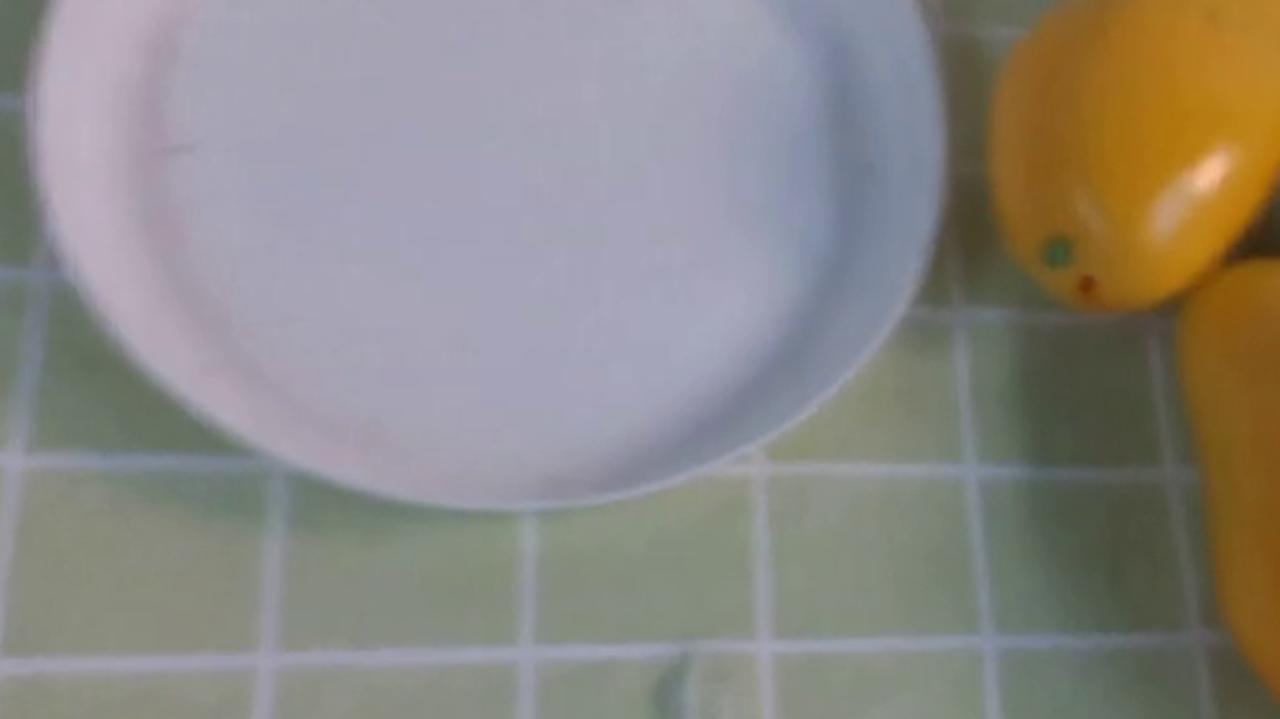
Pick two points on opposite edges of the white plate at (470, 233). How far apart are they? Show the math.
True size ≈ 17.2 cm
Edge pixels: (57, 234), (934, 234)
Size in pixels = 934 − 57 = 877 px
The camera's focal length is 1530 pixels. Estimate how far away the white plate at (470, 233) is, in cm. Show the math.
Distance = focal length × true size ÷ size in pixels = 1530 × 17.2 ÷ 877 = 30.0 cm
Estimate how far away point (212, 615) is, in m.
0.292
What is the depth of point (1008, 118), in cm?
32.2
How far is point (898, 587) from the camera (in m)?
0.322
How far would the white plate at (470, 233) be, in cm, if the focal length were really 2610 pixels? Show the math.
Distance = focal length × true size ÷ size in pixels = 2610 × 17.2 ÷ 877 = 51.2 cm
